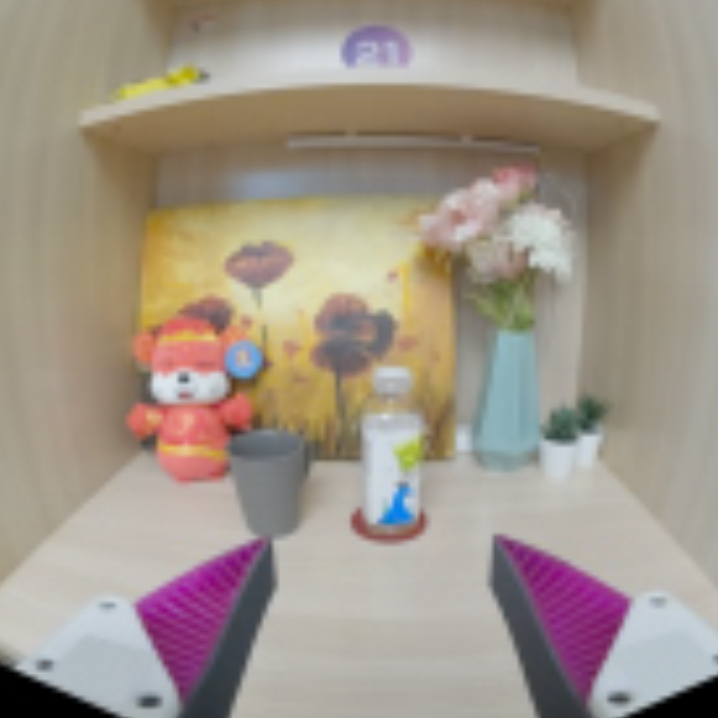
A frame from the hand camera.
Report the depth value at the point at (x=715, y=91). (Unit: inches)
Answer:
Depth: 11.5 in.
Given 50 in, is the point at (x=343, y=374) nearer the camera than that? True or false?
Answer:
true
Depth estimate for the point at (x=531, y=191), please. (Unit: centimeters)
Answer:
Estimated at 57.8 cm.
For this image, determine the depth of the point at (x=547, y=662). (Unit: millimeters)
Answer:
Roughly 80 mm.
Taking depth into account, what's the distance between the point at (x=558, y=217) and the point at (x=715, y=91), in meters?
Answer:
About 0.291 m, straight-line.
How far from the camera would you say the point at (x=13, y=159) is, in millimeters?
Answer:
349 mm, roughly.
